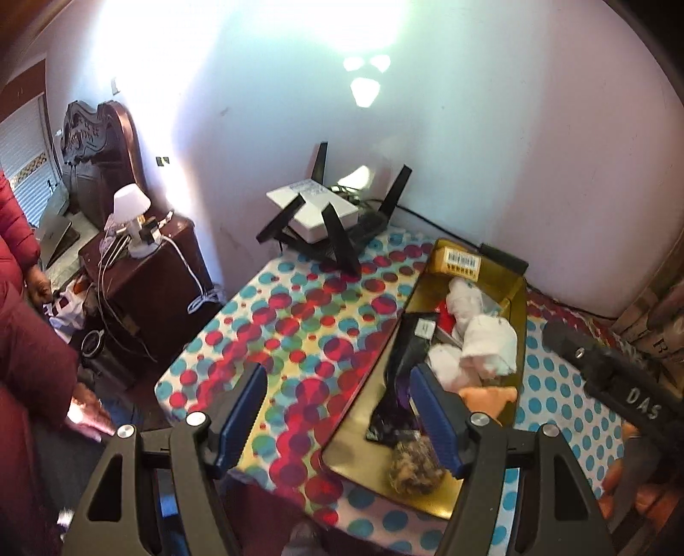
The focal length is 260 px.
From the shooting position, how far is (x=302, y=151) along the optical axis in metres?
0.452

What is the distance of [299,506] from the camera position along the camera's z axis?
0.177m

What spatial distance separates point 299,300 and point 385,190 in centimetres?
25.7

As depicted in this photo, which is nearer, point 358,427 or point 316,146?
point 358,427

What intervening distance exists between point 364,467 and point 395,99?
479 millimetres

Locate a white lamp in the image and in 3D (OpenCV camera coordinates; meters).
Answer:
(131, 218), at (-0.597, -0.222, 0.562)

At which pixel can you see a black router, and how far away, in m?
(329, 223), 0.274 m

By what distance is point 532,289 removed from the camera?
375mm

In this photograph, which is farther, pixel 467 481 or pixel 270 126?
pixel 270 126

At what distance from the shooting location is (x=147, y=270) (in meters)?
0.669

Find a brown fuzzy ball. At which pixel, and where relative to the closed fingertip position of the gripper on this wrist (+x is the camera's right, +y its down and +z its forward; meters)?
[417,468], offset (0.062, 0.099, 0.034)

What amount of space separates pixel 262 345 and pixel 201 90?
62.2 centimetres

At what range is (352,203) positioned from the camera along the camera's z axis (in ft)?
1.320

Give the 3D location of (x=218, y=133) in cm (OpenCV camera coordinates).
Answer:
(-28.8, -39.0, 49.8)

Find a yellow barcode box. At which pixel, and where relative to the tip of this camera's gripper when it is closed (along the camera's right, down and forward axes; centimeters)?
[460,259], offset (14.5, -7.7, 15.4)

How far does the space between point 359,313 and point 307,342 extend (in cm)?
7.7

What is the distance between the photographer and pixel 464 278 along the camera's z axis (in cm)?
29.2

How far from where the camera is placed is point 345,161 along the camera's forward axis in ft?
1.415

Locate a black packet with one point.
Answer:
(404,355)

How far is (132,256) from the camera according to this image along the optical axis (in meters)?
0.645

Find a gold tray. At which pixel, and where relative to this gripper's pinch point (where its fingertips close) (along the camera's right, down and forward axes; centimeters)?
[355,466], offset (1.7, 12.4, 7.5)

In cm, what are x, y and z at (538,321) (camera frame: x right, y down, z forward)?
(32.2, 4.2, 32.8)

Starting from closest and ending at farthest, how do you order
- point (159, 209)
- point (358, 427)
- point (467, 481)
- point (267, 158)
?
point (467, 481), point (358, 427), point (267, 158), point (159, 209)
